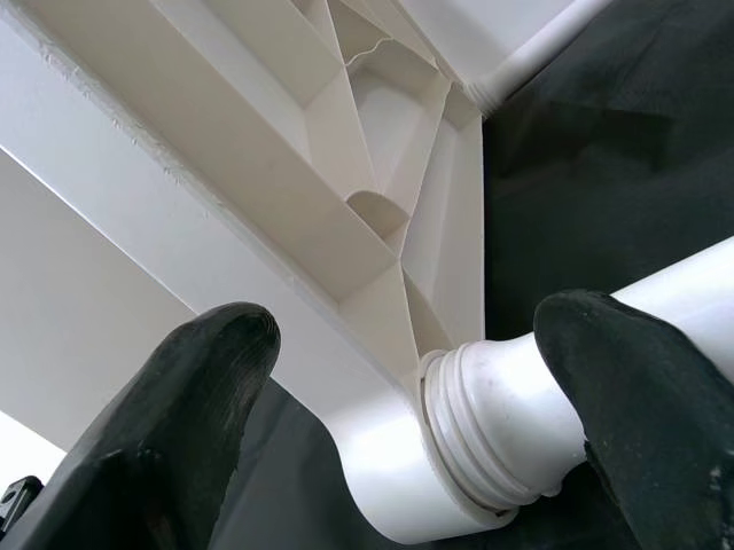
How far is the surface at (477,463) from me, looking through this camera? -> 5.2 in
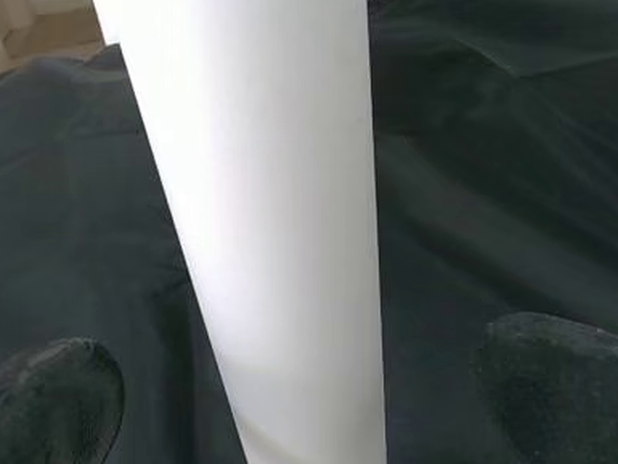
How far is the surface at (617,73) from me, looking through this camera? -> 13.7 in
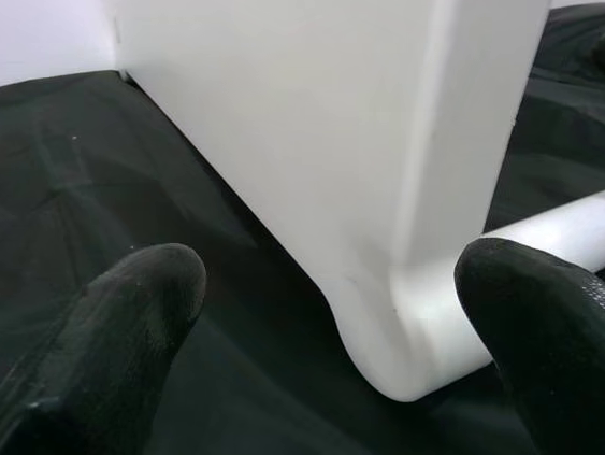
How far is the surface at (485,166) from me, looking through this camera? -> 5.2 in
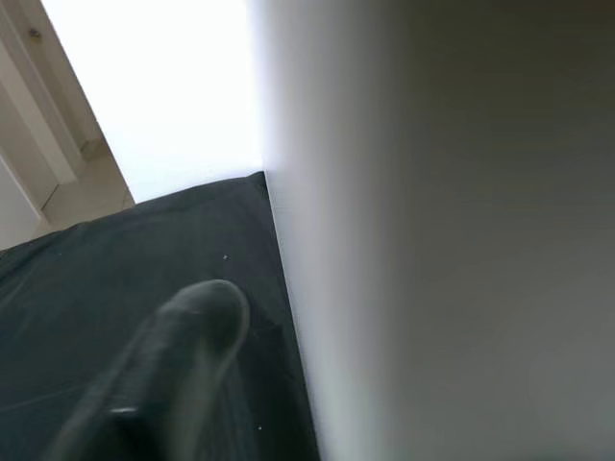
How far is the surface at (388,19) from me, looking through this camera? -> 4.7 in
